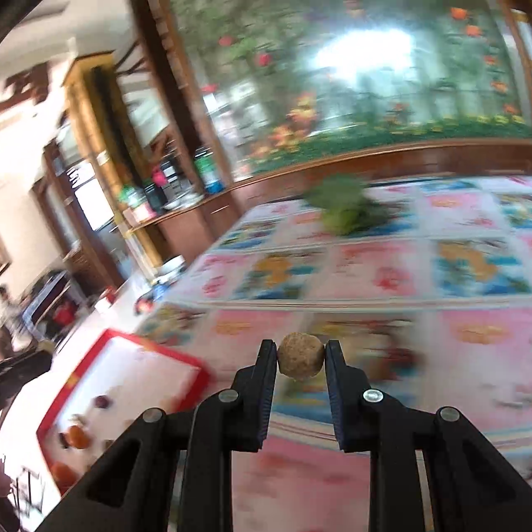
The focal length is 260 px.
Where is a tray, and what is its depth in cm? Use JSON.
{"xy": [108, 341], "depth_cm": 34.4}
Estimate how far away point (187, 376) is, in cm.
26.8
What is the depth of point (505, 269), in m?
0.242
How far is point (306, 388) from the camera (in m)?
0.222
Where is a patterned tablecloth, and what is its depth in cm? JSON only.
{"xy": [490, 341], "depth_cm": 18.6}
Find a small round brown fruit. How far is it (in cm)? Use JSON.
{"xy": [301, 355], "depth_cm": 11.5}
